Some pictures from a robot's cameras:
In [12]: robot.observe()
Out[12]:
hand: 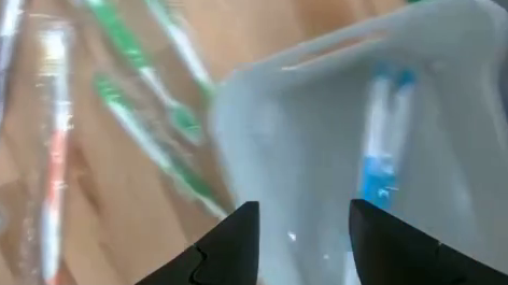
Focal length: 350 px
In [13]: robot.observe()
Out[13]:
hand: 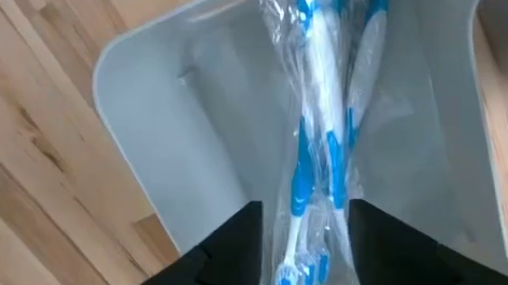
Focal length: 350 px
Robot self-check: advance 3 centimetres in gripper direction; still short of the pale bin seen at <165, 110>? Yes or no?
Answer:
Yes.
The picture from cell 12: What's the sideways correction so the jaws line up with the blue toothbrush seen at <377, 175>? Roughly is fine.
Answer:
Right 5 centimetres.
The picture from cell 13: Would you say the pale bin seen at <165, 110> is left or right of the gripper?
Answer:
Left.
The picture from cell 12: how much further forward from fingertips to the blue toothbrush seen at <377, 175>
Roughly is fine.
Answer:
About 10 centimetres.
